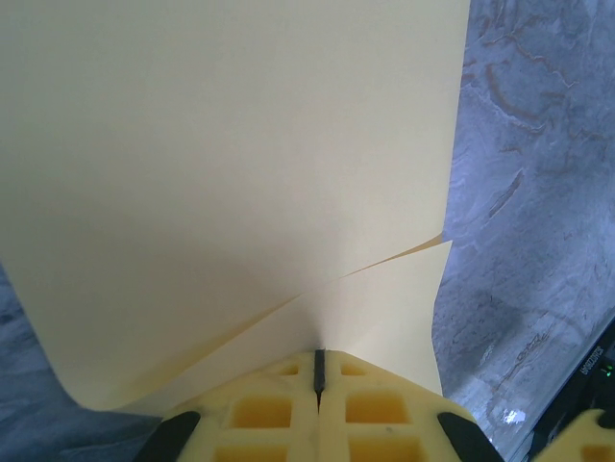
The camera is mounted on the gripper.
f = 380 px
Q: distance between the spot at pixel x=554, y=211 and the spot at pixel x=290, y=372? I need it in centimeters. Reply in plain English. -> The spot at pixel x=554, y=211 and the spot at pixel x=290, y=372 are 15.6 cm apart.
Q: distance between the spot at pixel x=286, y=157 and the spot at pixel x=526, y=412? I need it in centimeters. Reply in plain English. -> The spot at pixel x=286, y=157 and the spot at pixel x=526, y=412 are 28.0 cm apart.
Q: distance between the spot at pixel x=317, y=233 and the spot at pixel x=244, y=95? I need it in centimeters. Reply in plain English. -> The spot at pixel x=317, y=233 and the spot at pixel x=244, y=95 are 3.2 cm apart.
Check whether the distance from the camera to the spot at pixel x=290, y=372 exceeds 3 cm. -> yes
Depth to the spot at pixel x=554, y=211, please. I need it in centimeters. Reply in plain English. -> The distance between the lens and the spot at pixel x=554, y=211 is 17.4 cm.
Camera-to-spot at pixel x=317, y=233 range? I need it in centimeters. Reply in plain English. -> The photo places the spot at pixel x=317, y=233 at a depth of 8.2 cm.
